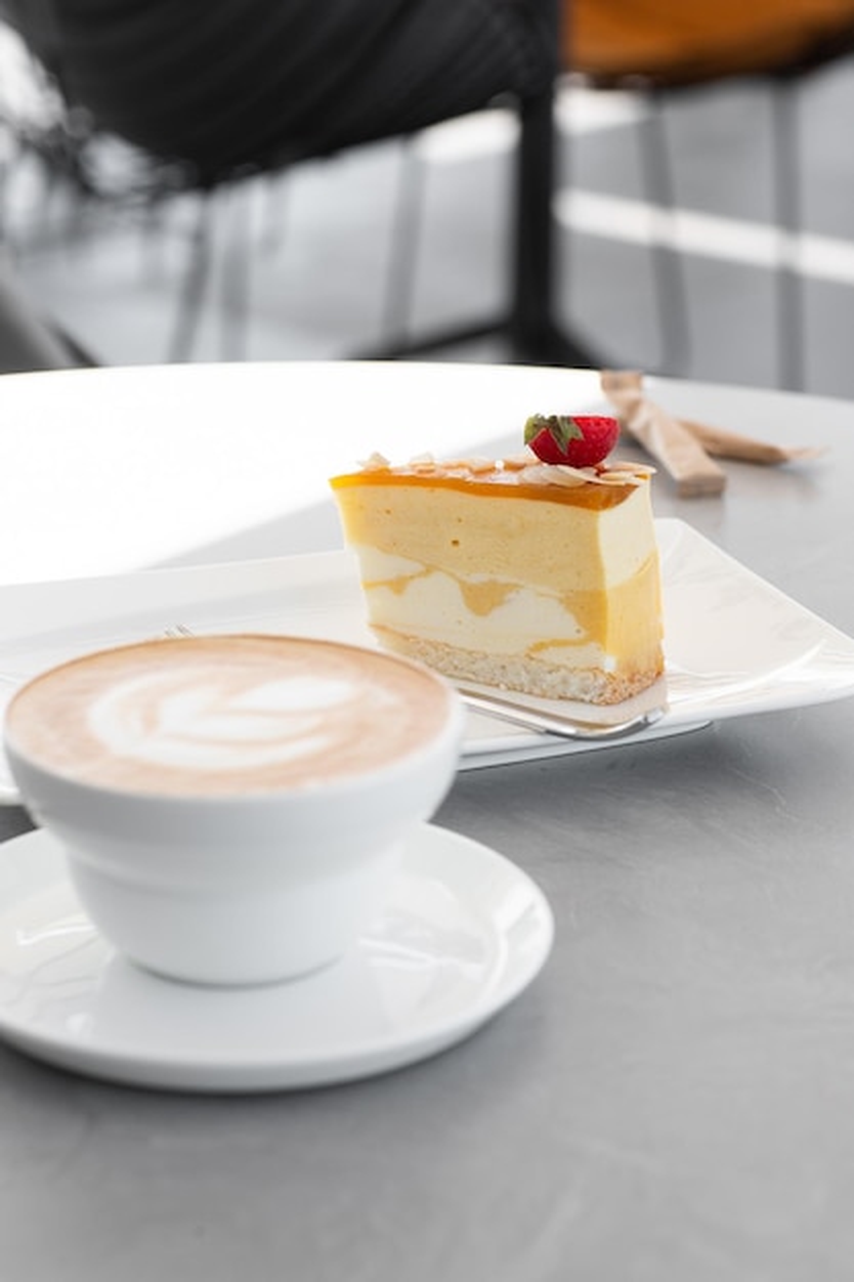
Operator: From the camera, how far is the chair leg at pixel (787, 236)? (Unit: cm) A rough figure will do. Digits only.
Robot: 403
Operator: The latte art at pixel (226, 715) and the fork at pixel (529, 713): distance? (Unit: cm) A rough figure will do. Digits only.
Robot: 19
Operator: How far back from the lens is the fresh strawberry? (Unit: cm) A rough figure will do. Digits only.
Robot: 93
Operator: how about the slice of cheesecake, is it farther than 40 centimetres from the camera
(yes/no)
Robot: yes
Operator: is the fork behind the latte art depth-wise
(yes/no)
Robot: yes
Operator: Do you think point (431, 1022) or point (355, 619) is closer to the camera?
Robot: point (431, 1022)
